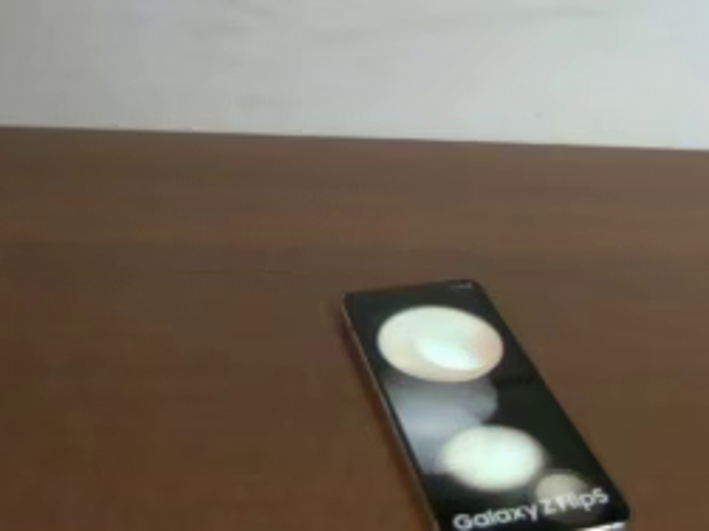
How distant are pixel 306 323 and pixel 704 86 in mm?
356

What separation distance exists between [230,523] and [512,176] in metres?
0.335

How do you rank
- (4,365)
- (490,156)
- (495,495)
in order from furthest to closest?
1. (490,156)
2. (4,365)
3. (495,495)

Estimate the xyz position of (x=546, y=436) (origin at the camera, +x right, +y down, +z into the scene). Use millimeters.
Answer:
(77, 68, 363)

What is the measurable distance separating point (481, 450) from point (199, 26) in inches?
14.68

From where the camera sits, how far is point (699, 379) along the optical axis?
1.328ft

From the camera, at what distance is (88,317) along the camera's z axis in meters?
0.438

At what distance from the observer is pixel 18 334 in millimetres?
423

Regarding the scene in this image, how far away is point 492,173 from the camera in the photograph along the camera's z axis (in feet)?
1.946

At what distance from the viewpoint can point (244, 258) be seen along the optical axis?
0.489 m

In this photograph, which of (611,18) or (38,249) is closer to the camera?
(38,249)

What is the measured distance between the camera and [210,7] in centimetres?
60.2

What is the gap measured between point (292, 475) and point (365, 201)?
23.6 cm

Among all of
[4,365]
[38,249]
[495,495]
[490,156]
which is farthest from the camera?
[490,156]

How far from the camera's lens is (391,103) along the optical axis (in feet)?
2.068

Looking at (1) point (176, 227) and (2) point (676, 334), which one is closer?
(2) point (676, 334)

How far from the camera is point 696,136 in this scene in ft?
2.092

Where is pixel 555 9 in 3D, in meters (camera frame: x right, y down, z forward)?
(0.132, -0.169, 0.597)

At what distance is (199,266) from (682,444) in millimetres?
252

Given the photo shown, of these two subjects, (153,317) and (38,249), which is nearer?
(153,317)

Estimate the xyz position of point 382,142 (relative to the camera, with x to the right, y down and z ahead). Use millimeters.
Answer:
(20, -84, 630)

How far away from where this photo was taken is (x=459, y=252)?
0.498 m

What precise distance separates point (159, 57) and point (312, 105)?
0.106m
